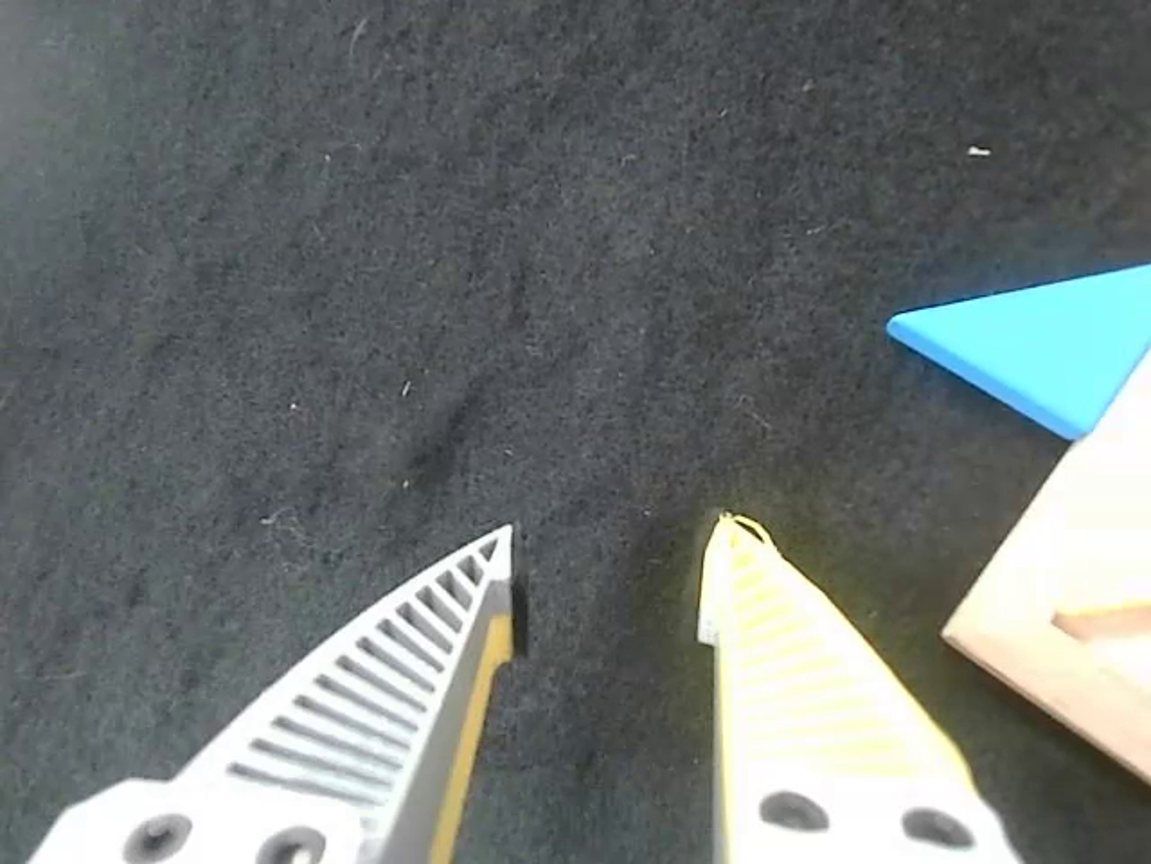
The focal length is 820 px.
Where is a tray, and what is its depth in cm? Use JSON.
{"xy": [1061, 596], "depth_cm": 12.0}
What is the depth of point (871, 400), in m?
0.14
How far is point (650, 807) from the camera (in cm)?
13.5
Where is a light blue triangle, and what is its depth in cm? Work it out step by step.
Location: (1061, 344)
Edge pixels: (1017, 291), (1044, 426)
Size in pixels = √((1044 - 1017)² + (426 - 291)²) = 138 px
Physical size ≈ 2.2 cm
Distance = focal length × physical size / size in pixels = 820 × 2.2 / 138 = 13.1 cm
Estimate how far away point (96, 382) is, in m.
0.18
